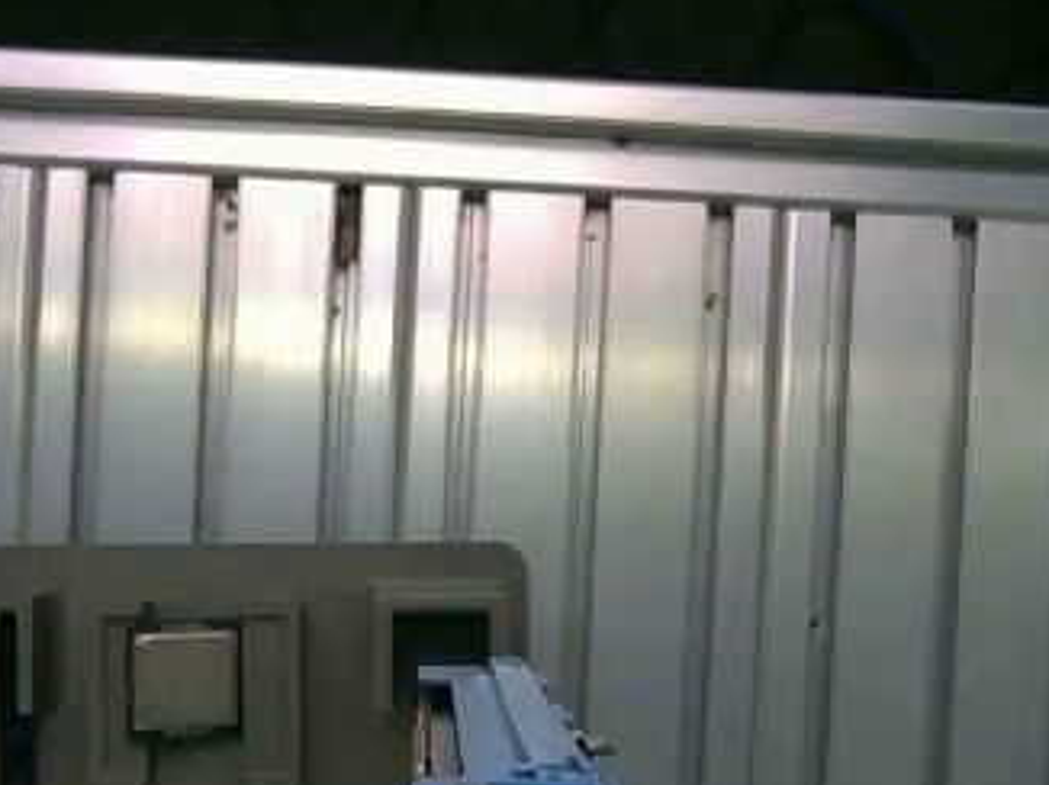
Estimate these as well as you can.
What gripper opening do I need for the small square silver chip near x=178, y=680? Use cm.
Approx. 3.3 centimeters
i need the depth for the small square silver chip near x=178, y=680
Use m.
Approx. 0.391 meters
